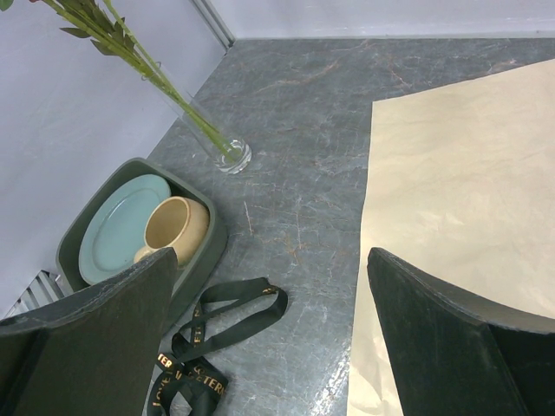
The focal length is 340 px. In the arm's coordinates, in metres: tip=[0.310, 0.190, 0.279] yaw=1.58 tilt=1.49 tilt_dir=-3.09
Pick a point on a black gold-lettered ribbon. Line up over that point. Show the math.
Black gold-lettered ribbon: at (187, 374)
Going straight down, the gripper lands at: (393, 361)
Gap right in the image ≈ -0.264 m
Gap up in the image ≈ 0.007 m, after correcting for the viewing angle (in raw pixels, the point is below the landing spot)
Image right, in the arm's axes = (cos(yaw), sin(yaw)) = (cos(1.58), sin(1.58)) = (-0.009, 1.000)
Image up, in the arm's axes = (-sin(yaw), cos(yaw)) = (-1.000, -0.009)
Move = gap right × image right + gap up × image up = -0.264 × (-0.009, 1.000) + 0.007 × (-1.000, -0.009) = (-0.005, -0.264) m
Target = tip + move = (0.310, 0.190) + (-0.005, -0.264) = (0.305, -0.074) m
Distance to move = √((-0.005)² + (-0.264)²) = 0.264 m
Already lined up (within 0.02 m)? 0.264 ≥ 0.02, so no
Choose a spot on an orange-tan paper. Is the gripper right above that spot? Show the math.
Orange-tan paper: at (460, 203)
Going straight down, the gripper lands at: (393, 361)
Gap right in the image ≈ 0.107 m
Gap up in the image ≈ 0.157 m
Image right, in the arm's axes = (cos(yaw), sin(yaw)) = (cos(1.58), sin(1.58)) = (-0.009, 1.000)
Image up, in the arm's axes = (-sin(yaw), cos(yaw)) = (-1.000, -0.009)
Move = gap right × image right + gap up × image up = 0.107 × (-0.009, 1.000) + 0.157 × (-1.000, -0.009) = (-0.158, 0.106) m
Target = tip + move = (0.310, 0.190) + (-0.158, 0.106) = (0.152, 0.296) m
Distance to move = √((-0.158)² + 0.106²) = 0.190 m
Lined up (within 0.02 m)? 0.190 ≥ 0.02, so no
